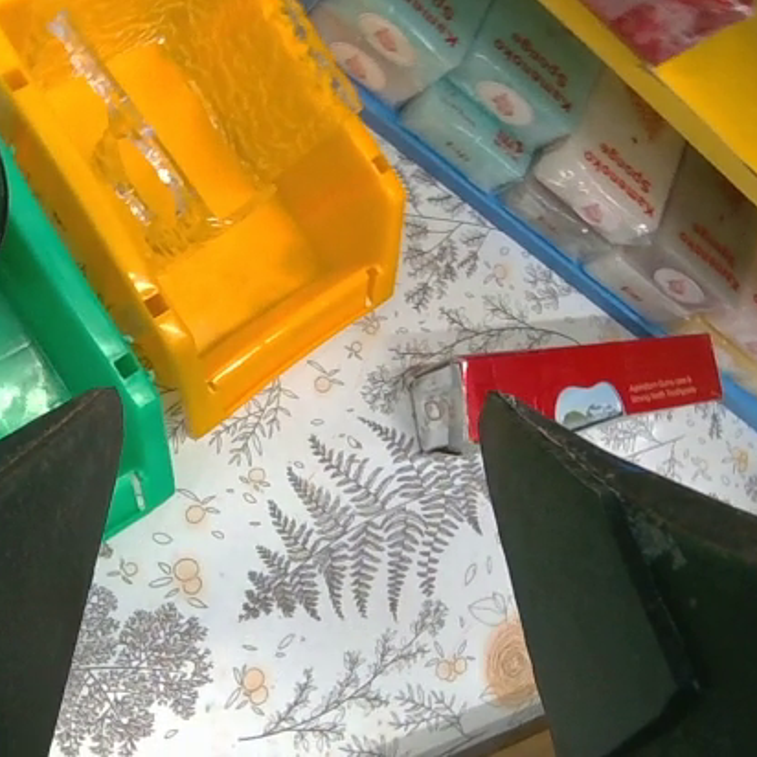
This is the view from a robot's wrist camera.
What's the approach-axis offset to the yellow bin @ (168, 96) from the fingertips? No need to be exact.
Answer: The approach depth from the fingertips to the yellow bin @ (168, 96) is about 9 in.
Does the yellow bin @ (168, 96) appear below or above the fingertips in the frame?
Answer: The yellow bin @ (168, 96) appears above the fingertips in the frame.
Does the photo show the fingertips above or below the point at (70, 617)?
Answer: The fingertips appear above the point at (70, 617) in the photo.
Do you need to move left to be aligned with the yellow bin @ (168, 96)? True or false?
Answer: True
